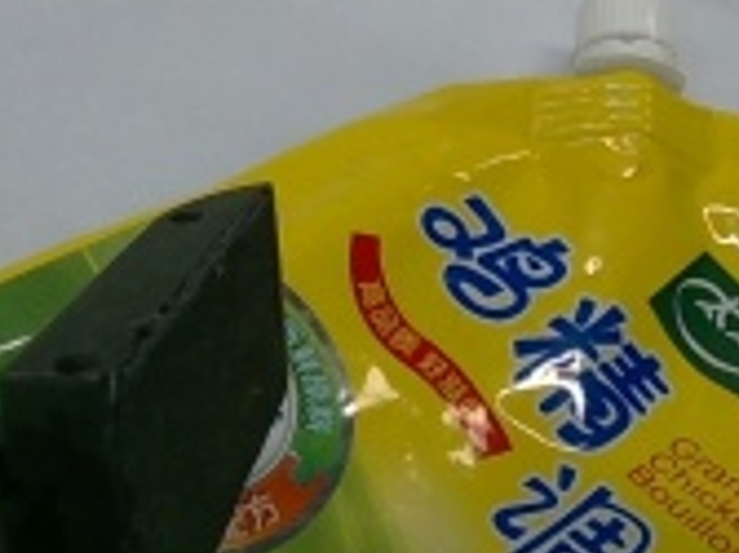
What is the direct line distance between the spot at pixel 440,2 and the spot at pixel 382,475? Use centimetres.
11.0 cm
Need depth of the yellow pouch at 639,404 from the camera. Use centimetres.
14.6 cm
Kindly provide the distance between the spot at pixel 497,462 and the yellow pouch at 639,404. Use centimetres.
2.5 cm
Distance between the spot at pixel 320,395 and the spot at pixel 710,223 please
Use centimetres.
7.7 cm
